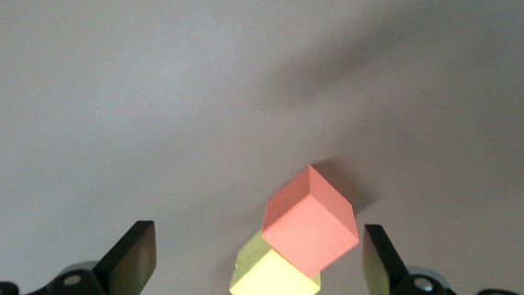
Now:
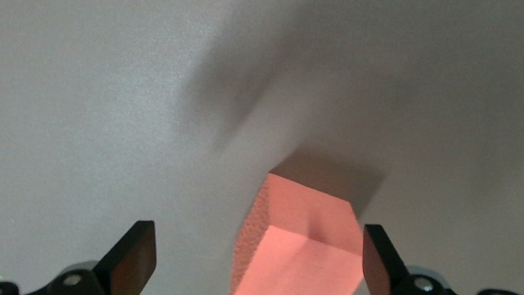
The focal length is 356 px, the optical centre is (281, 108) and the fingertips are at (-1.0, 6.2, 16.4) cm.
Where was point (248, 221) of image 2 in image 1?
[285, 189]
